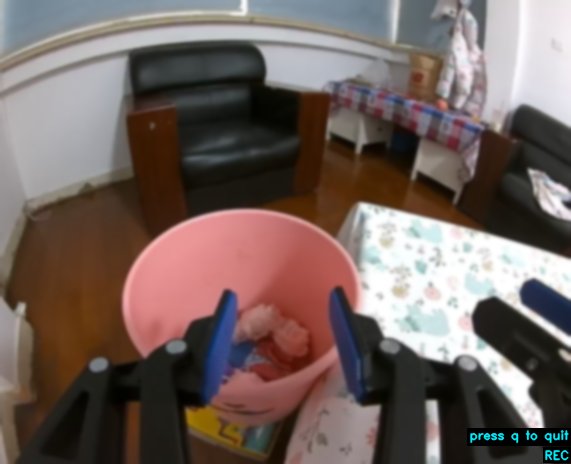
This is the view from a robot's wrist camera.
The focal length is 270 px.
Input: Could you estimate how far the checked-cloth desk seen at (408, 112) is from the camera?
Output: about 1.468 meters
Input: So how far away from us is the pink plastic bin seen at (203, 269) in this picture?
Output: about 0.333 meters
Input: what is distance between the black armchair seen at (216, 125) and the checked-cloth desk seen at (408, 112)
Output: about 1.172 meters
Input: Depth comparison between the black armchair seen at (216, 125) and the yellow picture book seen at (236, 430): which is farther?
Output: the black armchair
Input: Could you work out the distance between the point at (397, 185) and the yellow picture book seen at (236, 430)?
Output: about 1.630 meters
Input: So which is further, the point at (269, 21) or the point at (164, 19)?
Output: the point at (269, 21)
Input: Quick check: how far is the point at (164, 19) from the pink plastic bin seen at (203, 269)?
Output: about 1.498 meters
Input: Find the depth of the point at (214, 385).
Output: about 0.075 meters
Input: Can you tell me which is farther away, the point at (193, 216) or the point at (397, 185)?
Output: the point at (397, 185)
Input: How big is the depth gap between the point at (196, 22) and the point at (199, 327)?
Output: about 1.044 meters
